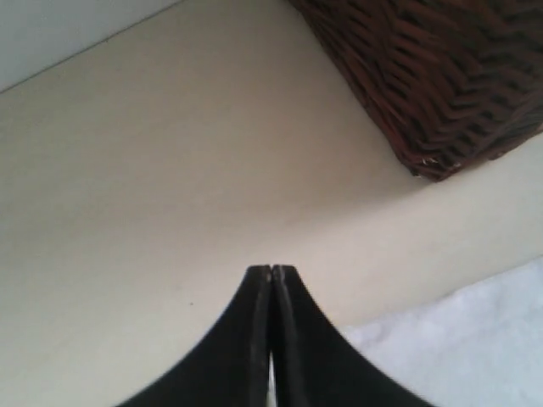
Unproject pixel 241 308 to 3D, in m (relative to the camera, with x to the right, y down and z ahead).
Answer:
(-0.006, 0.027, 0.090)

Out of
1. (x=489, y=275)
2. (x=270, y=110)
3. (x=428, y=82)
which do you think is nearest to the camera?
(x=428, y=82)

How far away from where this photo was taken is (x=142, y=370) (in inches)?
10.46

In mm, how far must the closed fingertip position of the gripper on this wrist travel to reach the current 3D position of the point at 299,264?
161

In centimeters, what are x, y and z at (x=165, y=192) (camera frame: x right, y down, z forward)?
(-7.7, 0.5, 30.6)

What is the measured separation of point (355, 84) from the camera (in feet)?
1.012

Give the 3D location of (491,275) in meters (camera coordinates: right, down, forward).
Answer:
(0.138, 0.056, 0.263)

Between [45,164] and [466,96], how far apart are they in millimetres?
293

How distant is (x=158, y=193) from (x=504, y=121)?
22.3cm

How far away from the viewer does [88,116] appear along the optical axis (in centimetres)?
33.4

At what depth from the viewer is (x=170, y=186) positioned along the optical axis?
0.307m

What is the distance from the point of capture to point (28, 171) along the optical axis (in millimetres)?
322

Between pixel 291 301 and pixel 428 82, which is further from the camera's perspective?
pixel 428 82

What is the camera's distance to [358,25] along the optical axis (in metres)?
0.261

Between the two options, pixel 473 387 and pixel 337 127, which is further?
pixel 337 127

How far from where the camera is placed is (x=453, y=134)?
22.9cm

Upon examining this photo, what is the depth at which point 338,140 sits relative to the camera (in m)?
0.307

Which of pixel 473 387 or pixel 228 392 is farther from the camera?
pixel 473 387

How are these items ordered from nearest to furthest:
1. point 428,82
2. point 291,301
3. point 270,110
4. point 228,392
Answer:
point 228,392, point 291,301, point 428,82, point 270,110

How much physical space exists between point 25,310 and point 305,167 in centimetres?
21.5

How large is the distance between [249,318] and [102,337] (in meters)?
0.228

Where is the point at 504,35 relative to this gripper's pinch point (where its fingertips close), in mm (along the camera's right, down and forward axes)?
(84, -87, 35)

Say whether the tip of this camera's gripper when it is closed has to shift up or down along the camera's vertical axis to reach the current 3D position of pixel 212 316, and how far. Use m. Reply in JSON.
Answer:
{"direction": "down", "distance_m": 0.054}

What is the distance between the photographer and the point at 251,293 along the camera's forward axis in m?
0.097

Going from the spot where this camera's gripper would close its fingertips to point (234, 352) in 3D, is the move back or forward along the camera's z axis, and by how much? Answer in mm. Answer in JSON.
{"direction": "back", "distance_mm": 46}

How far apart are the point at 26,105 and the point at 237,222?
204 mm

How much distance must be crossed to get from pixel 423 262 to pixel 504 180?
0.081m
